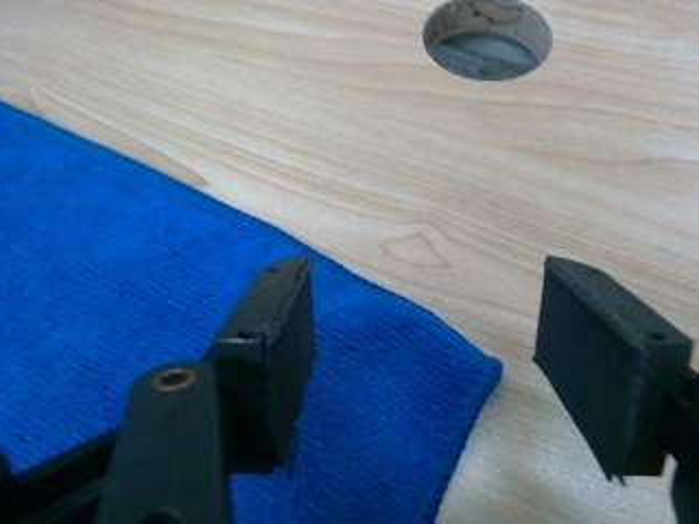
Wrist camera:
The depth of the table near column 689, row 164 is 14.7 cm.
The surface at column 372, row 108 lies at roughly 17.0 cm from the camera.
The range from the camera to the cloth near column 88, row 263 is 15.1 cm.
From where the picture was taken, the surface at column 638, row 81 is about 16.4 cm away.
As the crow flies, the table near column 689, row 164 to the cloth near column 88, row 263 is 19.4 cm.
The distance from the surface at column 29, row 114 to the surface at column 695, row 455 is 22.0 cm.
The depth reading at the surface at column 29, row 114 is 18.3 cm.
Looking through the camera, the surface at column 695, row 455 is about 6.0 cm away.
